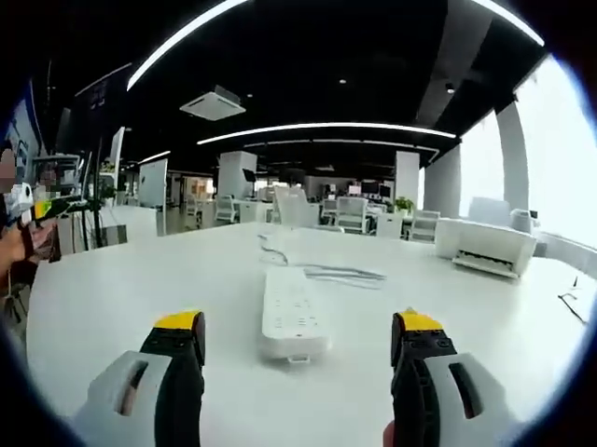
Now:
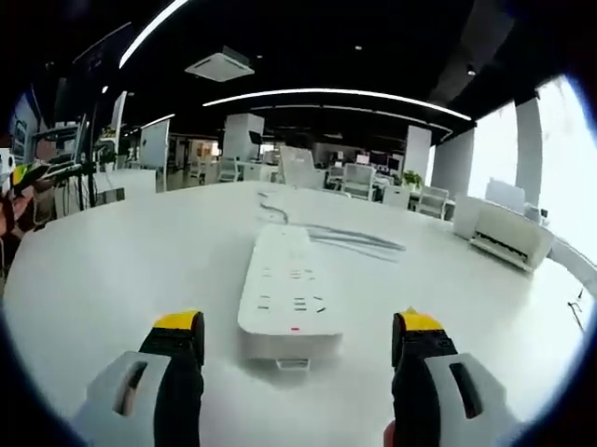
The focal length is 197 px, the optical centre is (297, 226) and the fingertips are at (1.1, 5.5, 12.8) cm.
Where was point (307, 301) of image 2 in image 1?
[307, 320]
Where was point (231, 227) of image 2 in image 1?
[236, 269]
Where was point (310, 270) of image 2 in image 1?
[307, 300]
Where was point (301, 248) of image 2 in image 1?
[300, 285]
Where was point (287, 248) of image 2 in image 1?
[290, 286]
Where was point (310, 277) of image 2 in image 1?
[308, 305]
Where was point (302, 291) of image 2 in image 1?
[303, 314]
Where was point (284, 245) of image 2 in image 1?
[285, 284]
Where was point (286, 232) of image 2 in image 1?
[287, 272]
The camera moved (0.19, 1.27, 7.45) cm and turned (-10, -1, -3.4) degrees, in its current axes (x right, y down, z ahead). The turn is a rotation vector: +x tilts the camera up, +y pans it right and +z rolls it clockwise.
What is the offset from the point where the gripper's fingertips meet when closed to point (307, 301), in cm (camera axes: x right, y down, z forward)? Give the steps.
Match in image 1: (307, 320)
Lens distortion: too large to triangulate
Depth by eye ≈ 12.8 cm
Right of the camera ≈ 0.7 cm
Down from the camera ≈ 5.2 cm
Offset = (right, down, depth) - fingertips = (0.7, 5.2, 12.8) - (1.1, 5.5, 12.8) = (-0.4, -0.3, 0.0) cm
Would the fingertips close on that exact spot? yes
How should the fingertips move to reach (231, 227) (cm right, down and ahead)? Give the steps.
Match in image 1: (236, 269)
Lens distortion: small
Corrected for the turn = (236, 269) rotated by (10, 1, 3.4) degrees = (240, 230)
Parallax in x = 240 - 231 = 9 px, too small to triangulate
Depth by eye ≈ 35.5 cm
Right of the camera ≈ -12.4 cm
Down from the camera ≈ 0.2 cm
Offset = (right, down, depth) - fingertips = (-12.4, 0.2, 35.5) - (1.1, 5.5, 12.8) = (-13.5, -5.3, 22.7) cm
Would the fingertips close on that exact spot? no
